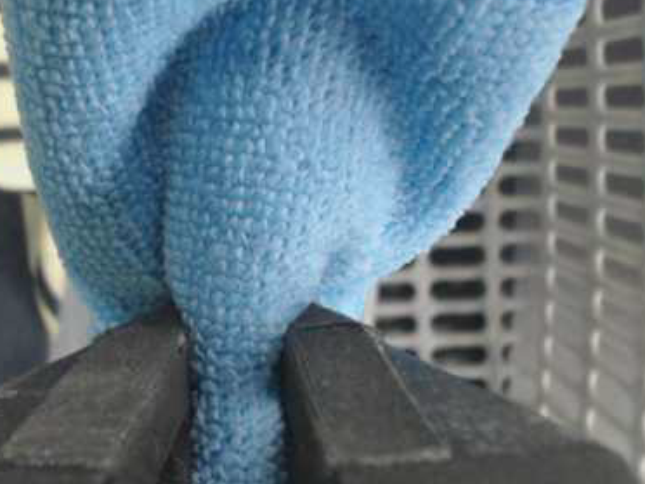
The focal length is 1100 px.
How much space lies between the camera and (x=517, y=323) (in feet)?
1.51

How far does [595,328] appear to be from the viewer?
39.3cm

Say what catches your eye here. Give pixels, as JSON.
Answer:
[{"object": "light blue cloth", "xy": [281, 89]}]

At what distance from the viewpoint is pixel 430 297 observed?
463mm

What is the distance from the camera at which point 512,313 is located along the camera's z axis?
46.7 cm

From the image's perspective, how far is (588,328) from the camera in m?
0.40

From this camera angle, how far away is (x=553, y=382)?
0.43m

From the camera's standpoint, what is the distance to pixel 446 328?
470mm

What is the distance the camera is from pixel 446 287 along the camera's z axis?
468mm
